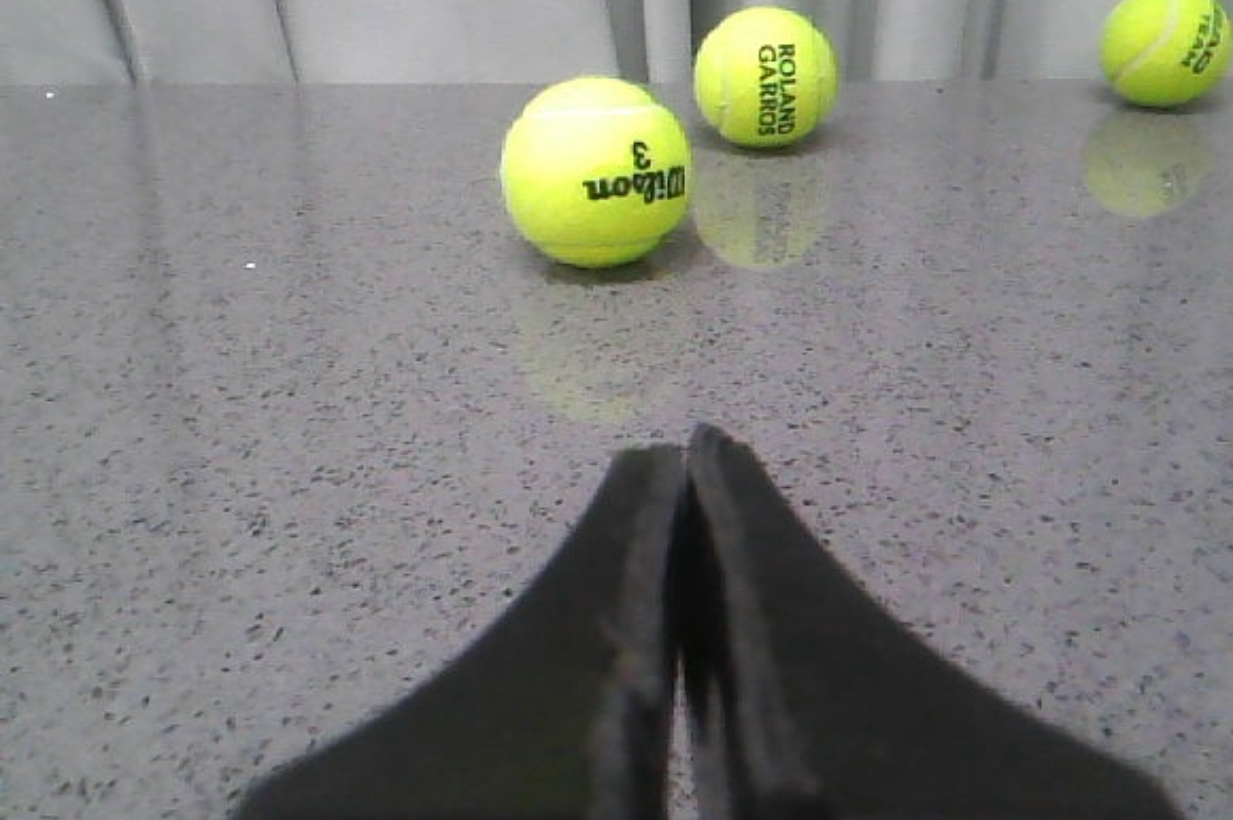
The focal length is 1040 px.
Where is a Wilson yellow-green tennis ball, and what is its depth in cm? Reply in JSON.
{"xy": [598, 173], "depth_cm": 34.6}
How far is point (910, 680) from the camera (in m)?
0.071
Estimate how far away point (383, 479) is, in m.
0.265
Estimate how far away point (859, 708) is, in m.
0.067
